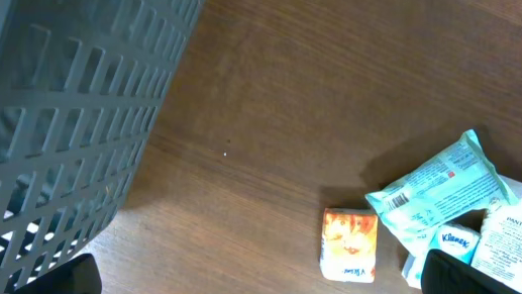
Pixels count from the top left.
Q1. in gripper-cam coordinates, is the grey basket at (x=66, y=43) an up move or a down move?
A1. up

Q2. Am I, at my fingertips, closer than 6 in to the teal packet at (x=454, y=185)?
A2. nope

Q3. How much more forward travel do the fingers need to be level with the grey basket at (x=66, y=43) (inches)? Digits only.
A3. 3.8

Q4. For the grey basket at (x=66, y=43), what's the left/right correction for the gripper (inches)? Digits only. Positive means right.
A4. -3.8

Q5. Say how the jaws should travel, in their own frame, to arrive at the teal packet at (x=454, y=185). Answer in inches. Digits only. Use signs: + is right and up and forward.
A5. 7.3, -3.7, 7.9

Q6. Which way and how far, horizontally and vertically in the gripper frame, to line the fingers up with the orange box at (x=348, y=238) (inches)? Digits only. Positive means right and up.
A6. 3.5, -6.3

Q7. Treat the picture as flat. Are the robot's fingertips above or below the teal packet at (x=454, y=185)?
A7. below

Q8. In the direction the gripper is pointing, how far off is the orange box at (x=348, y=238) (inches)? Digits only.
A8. 7.9

